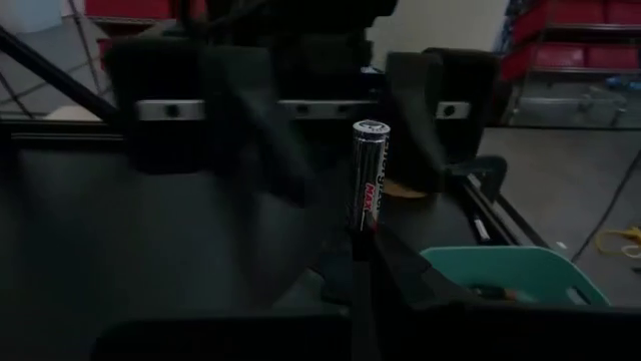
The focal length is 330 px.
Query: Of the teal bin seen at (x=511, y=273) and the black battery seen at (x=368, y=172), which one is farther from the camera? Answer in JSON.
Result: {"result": "teal bin"}
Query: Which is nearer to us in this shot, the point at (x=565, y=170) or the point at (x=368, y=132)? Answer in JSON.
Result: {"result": "point at (x=368, y=132)"}
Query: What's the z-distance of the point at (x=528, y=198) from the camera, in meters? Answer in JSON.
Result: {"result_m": 1.96}
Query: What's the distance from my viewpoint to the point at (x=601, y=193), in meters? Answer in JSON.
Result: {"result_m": 2.07}
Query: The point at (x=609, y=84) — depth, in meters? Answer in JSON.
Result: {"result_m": 2.85}
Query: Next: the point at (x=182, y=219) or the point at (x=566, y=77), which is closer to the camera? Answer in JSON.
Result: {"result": "point at (x=182, y=219)"}
